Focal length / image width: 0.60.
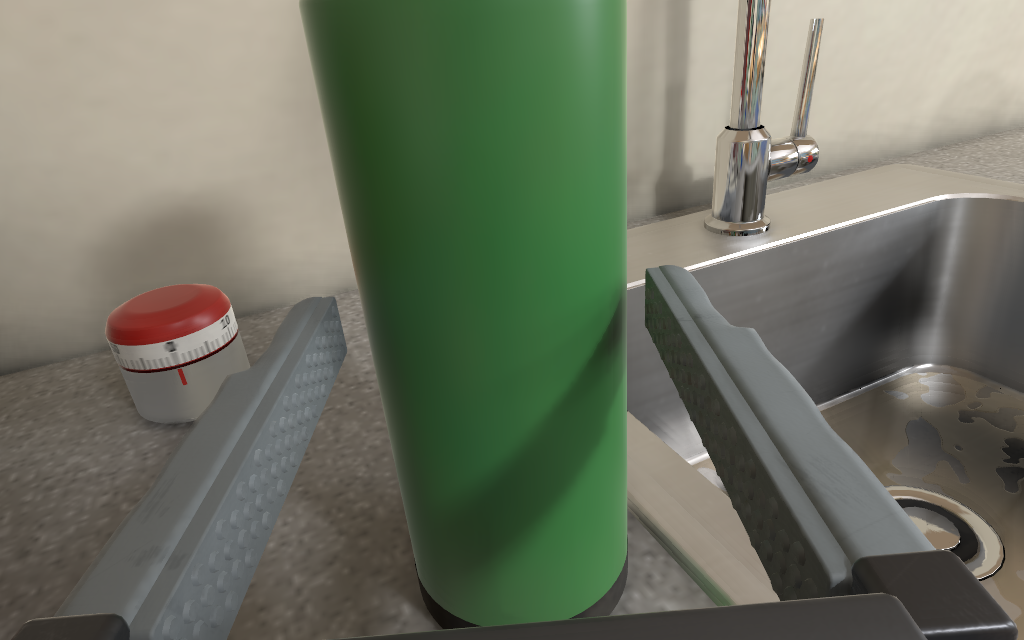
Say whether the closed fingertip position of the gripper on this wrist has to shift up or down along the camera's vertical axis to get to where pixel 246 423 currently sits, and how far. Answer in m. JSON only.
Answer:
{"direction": "down", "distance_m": 0.021}

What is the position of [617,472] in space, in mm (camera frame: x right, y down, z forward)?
(32, 46, 189)

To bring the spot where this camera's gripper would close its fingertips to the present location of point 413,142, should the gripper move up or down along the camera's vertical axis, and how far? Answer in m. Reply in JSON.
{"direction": "up", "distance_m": 0.034}

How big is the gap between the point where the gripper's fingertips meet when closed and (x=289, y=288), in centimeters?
34.0

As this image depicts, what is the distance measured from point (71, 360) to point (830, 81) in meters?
0.690

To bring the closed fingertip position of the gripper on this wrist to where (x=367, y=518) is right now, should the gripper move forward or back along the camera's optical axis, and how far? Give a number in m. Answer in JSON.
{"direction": "forward", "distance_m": 0.095}

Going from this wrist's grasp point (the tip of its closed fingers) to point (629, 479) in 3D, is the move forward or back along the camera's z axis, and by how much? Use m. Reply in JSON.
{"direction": "forward", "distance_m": 0.098}

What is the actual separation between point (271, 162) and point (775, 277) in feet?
1.286

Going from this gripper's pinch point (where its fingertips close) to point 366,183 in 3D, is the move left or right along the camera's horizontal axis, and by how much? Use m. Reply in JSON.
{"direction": "left", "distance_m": 0.027}

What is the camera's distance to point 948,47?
672 mm

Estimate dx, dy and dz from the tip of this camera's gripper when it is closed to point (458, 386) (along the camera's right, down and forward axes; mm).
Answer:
(-8, 19, -13)

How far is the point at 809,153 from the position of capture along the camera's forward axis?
0.520 metres

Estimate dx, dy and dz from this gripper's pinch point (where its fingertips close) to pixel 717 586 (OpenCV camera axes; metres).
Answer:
(0.076, 0.094, 0.047)

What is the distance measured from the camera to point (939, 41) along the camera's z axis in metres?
0.662

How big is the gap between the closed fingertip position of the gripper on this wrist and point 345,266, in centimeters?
33.6

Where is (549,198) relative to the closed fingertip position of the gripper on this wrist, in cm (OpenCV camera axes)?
(1.3, -2.4, -3.2)

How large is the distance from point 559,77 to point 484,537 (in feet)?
0.401

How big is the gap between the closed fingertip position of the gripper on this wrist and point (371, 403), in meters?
0.194

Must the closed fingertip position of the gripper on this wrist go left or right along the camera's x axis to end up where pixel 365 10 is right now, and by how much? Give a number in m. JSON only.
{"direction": "left", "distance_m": 0.023}

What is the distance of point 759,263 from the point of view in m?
0.495
